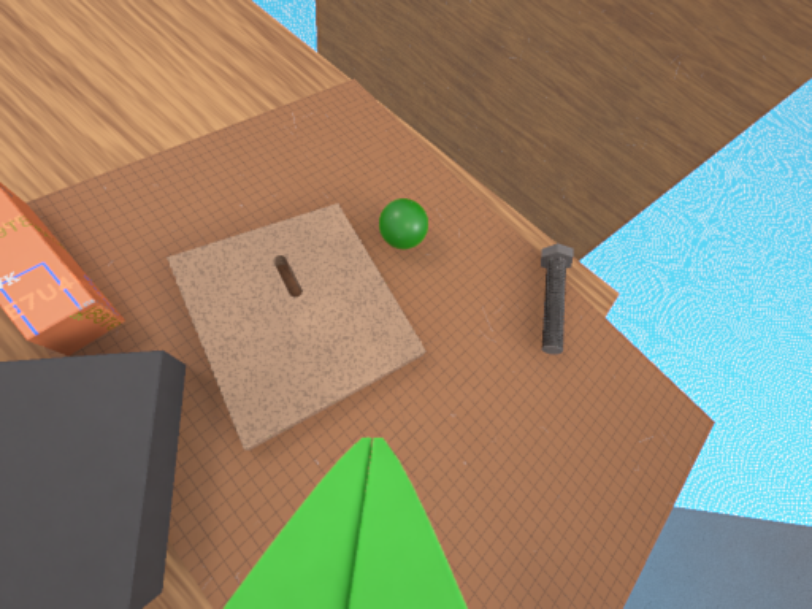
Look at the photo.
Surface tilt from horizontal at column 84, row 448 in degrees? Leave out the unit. 0
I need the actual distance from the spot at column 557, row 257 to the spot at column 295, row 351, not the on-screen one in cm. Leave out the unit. 22.4
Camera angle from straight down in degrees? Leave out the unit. 26
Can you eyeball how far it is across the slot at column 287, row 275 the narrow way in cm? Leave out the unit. 0.9
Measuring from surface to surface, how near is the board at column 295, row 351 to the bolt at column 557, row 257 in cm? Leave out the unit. 9.3
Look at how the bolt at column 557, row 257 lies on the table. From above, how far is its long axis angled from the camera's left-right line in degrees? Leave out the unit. 76
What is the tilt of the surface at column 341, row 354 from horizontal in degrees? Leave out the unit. 0
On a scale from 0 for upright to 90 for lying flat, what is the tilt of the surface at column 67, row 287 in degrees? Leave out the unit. 90
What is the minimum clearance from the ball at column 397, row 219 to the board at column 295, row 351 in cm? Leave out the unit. 1.7
